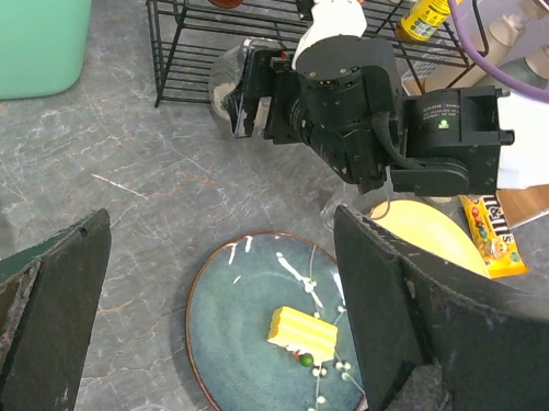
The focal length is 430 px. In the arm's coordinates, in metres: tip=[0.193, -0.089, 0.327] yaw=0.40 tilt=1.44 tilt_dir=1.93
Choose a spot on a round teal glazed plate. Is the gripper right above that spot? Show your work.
Round teal glazed plate: at (253, 380)
Where the gripper would land: (125, 357)
Error right in the image ≈ 0.127 m
Error up in the image ≈ -0.019 m
Image right, in the arm's axes = (cos(yaw), sin(yaw)) = (cos(0.40), sin(0.40)) = (0.921, 0.389)
Image up, in the arm's axes = (-sin(yaw), cos(yaw)) = (-0.389, 0.921)
Move = error right · image right + error up · image up = 0.127 · (0.921, 0.389) + (-0.019) · (-0.389, 0.921) = (0.124, 0.032) m
New position = tip + move = (0.193, -0.089) + (0.124, 0.032) = (0.317, -0.057) m
Length of the move = √(0.124² + 0.032²) = 0.128 m
Lined up (within 0.02 m)? 0.128 ≥ 0.02, so no
